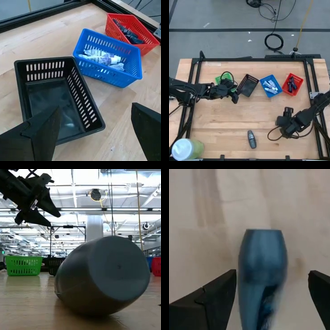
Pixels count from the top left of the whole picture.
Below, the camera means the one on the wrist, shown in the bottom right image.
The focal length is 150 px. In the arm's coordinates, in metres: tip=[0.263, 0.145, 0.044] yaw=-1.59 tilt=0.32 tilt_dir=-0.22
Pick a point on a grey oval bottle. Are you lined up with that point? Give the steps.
Grey oval bottle: pixel (262, 269)
Where the gripper would land: (270, 274)
Offset right in the image ≈ -0.006 m
Offset up in the image ≈ 0.004 m
Image right, in the arm's axes = (cos(yaw), sin(yaw)) = (cos(-1.59), sin(-1.59)) = (-0.019, -1.000)
Image up, in the arm's axes = (-sin(yaw), cos(yaw)) = (1.000, -0.019)
Move = offset right × image right + offset up × image up = -0.006 × (-0.019, -1.000) + 0.004 × (1.000, -0.019) = (0.004, 0.006) m
Goal = tip + move = (0.263, 0.145) + (0.004, 0.006) = (0.267, 0.151) m
Length of the move = √(0.004² + 0.006²) = 0.007 m
Lined up (within 0.02 m)? 0.007 < 0.02, so yes
